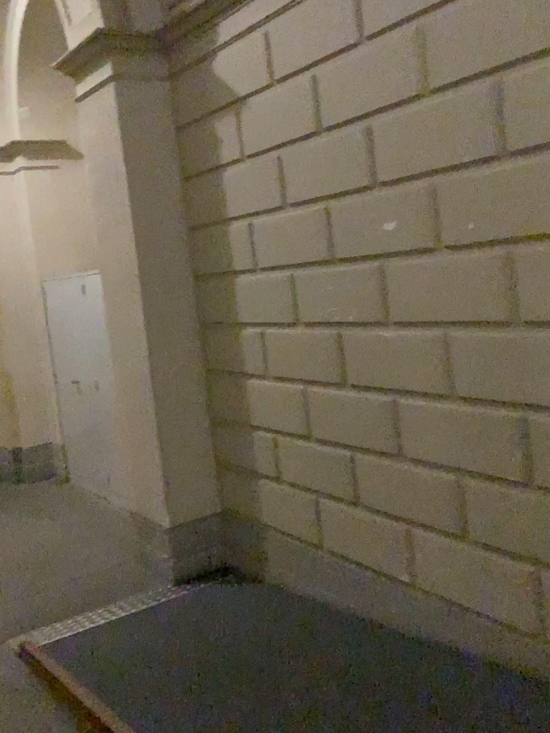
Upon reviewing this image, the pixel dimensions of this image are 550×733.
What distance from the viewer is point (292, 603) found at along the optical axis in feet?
13.1

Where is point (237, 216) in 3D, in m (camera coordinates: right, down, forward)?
(-0.20, -0.79, 4.11)

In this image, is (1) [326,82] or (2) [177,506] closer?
(1) [326,82]

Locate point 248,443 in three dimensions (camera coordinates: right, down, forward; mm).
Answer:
(-149, 426, 4412)

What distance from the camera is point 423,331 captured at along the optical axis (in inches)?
121

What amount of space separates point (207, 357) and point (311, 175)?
1451 millimetres

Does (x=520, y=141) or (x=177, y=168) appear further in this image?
(x=177, y=168)

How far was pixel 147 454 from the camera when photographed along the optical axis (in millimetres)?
4808

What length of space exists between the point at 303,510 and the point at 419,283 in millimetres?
1478

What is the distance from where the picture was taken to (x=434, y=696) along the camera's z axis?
281 centimetres

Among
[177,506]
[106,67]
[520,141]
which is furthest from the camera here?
[177,506]

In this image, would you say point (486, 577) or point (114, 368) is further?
point (114, 368)

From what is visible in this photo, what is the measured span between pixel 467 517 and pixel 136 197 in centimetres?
261

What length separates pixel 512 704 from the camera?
8.78ft

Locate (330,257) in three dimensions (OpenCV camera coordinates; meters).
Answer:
(0.24, -0.48, 3.50)

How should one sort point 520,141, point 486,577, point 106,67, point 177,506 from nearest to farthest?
point 520,141, point 486,577, point 106,67, point 177,506

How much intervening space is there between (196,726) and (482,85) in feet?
8.05

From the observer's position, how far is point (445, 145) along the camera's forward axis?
9.23 ft

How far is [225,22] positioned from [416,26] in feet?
4.64

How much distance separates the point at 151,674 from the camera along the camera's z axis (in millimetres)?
3397

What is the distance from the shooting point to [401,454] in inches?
130

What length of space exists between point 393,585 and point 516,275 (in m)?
1.53

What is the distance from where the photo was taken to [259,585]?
442cm
